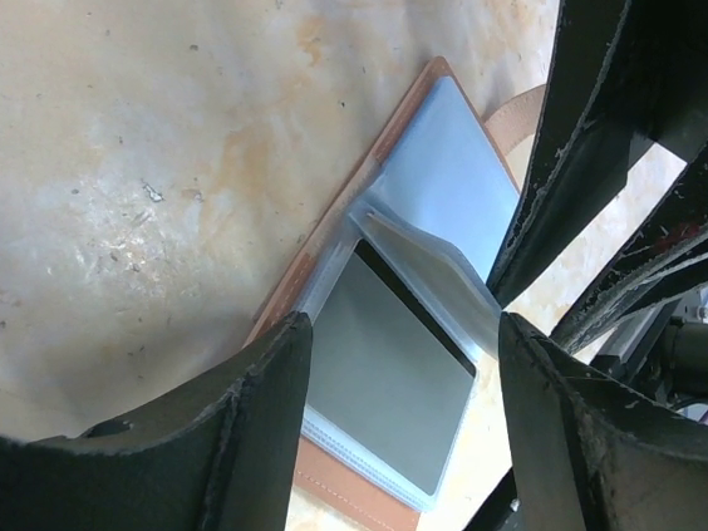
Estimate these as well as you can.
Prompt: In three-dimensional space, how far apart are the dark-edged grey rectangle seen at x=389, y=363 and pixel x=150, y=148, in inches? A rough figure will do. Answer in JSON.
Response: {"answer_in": 4}

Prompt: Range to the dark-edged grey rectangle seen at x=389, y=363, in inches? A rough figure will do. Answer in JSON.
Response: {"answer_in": 8}

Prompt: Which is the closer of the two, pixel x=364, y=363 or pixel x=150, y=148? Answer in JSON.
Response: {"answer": "pixel x=150, y=148"}

